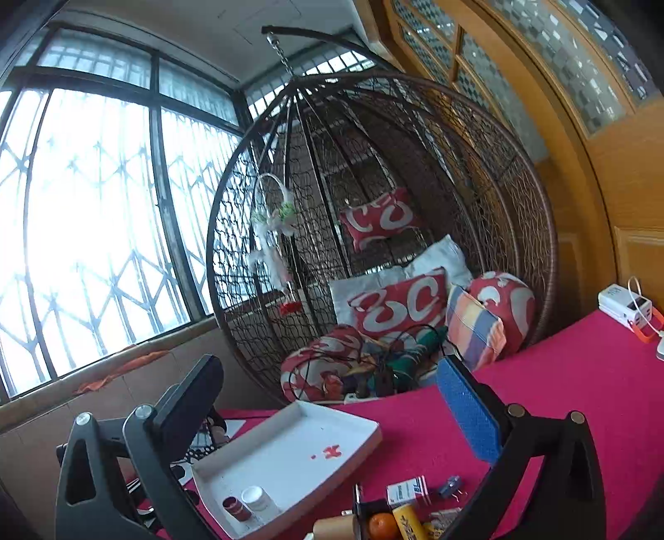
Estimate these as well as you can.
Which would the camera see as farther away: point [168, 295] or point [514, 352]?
point [168, 295]
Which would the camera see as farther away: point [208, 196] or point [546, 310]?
point [208, 196]
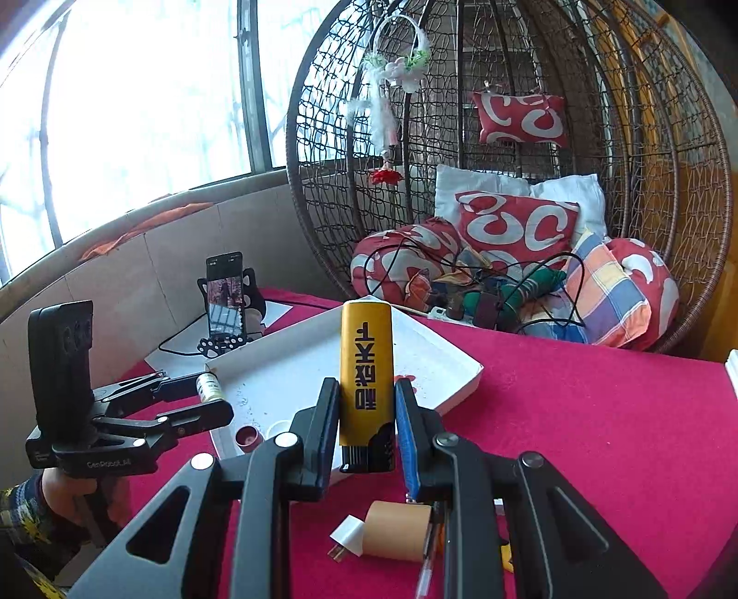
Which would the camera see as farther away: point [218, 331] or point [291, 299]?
point [291, 299]
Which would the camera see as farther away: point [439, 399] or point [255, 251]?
point [255, 251]
